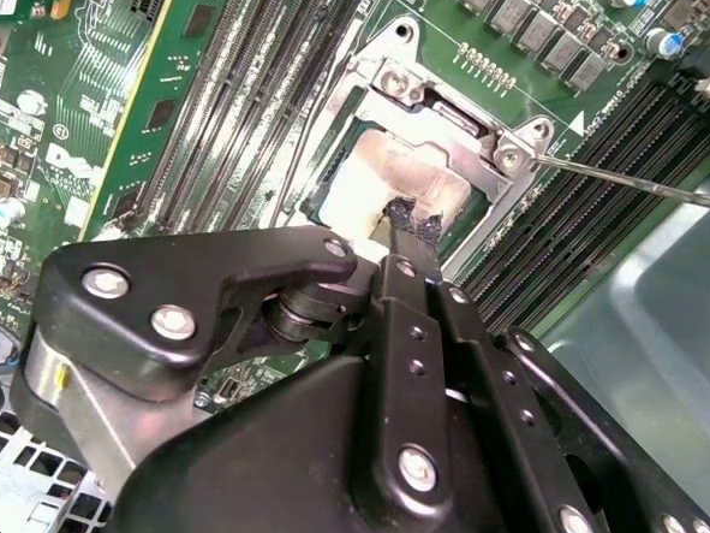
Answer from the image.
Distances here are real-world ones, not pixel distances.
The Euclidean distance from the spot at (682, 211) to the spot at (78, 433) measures 0.197m.
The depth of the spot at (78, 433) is 0.070m.
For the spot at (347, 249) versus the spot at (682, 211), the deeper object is the spot at (682, 211).
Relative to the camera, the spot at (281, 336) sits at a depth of 0.109m.
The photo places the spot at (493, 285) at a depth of 0.190m.
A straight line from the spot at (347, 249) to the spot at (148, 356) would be 0.062m long.
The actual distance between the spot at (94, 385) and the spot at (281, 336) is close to 0.045m.
